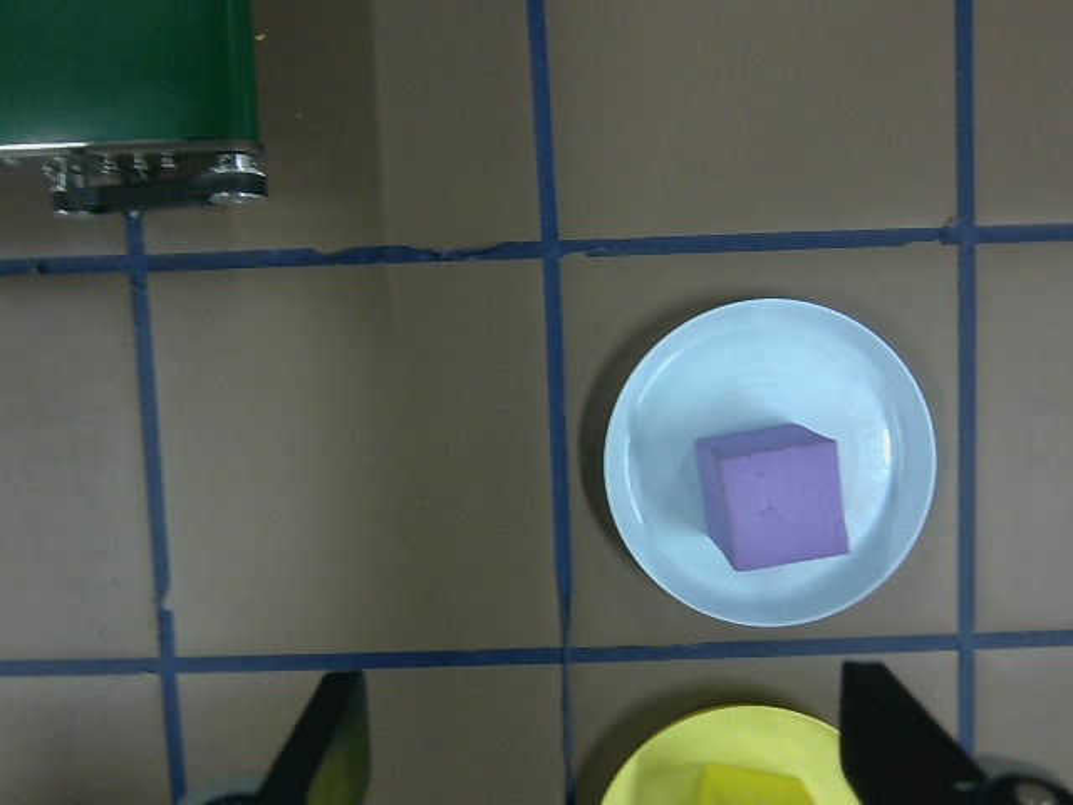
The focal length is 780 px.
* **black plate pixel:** not found
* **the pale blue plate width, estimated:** 8 inches
